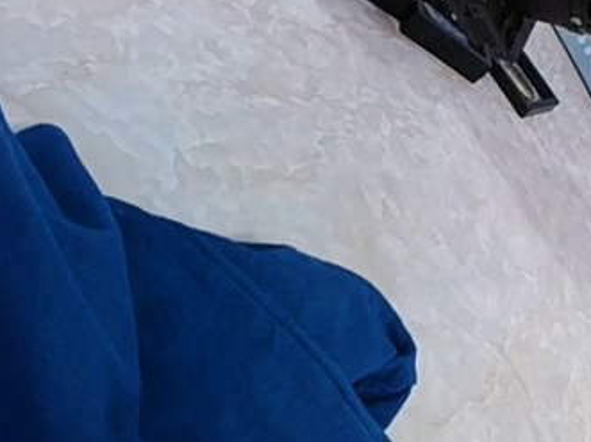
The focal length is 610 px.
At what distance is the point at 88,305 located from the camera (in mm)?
129

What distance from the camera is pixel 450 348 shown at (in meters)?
0.289

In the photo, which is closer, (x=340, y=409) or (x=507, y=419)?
(x=340, y=409)

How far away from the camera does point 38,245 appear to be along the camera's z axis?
125 mm

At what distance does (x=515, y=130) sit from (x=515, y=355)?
19.0 centimetres

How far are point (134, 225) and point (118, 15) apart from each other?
13.7 cm

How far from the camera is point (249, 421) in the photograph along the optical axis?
182 mm

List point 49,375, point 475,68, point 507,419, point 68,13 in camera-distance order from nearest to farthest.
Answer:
point 49,375 → point 68,13 → point 507,419 → point 475,68

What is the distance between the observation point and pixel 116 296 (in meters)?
0.154

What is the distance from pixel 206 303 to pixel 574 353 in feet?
0.850

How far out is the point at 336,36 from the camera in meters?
0.369

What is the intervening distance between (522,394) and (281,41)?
227 millimetres

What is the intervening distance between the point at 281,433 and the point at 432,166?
0.210 metres

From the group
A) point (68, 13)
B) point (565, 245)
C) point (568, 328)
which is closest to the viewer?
point (68, 13)

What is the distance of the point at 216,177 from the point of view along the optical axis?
0.262 metres

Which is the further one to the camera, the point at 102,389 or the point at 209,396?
the point at 209,396

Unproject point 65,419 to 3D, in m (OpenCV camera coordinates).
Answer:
(-0.045, 0.039, 0.112)

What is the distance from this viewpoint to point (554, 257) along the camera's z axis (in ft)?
1.264

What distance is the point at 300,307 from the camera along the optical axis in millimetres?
210

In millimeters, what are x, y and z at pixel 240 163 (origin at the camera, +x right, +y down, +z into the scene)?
(-24, -25, 273)

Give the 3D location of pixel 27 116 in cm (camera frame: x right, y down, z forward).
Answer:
(-10.3, -4.2, 22.6)

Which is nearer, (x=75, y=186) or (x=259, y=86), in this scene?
(x=75, y=186)

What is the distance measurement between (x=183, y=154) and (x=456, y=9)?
0.191 meters
